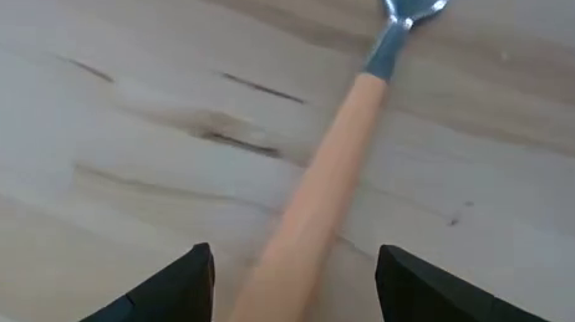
I want to know how far the fork located at (317, 205) is from the camera. In cm, please. No need to be exact.
13 cm
What's the image-vertical offset of the fork located at (317, 205) from the gripper's line in the wrist camera? In cm, please. No need to be exact.
up 1 cm
